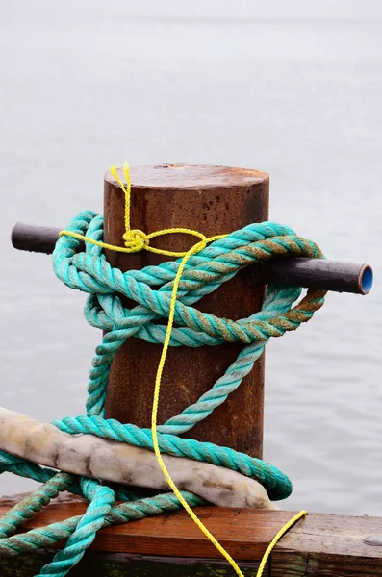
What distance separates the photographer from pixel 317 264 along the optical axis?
4.95 metres

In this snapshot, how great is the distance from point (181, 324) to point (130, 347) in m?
0.21

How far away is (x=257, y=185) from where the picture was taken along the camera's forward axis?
5.09 metres

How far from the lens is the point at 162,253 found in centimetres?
495

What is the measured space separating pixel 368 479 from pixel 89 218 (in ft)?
14.9

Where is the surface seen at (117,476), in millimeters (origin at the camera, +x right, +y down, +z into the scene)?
(-158, 408, 4926)

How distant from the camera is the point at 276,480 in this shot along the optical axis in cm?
527

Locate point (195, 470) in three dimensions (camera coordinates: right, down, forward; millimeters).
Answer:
(10, 395, 4930)

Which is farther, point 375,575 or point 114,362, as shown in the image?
point 114,362

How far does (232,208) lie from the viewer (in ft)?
16.4

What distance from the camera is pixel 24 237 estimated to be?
19.0 ft

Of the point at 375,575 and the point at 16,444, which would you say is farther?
the point at 16,444

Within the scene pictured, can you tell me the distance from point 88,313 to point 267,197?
0.50 metres

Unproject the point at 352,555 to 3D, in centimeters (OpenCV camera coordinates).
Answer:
(30, 50, 429)

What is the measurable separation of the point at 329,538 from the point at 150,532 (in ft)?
1.25

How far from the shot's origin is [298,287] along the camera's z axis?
5133 millimetres

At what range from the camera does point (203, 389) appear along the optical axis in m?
5.10

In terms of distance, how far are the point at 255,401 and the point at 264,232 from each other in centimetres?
48

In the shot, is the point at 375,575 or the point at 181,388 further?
the point at 181,388

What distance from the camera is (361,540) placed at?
4387 millimetres

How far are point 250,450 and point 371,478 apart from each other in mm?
4732
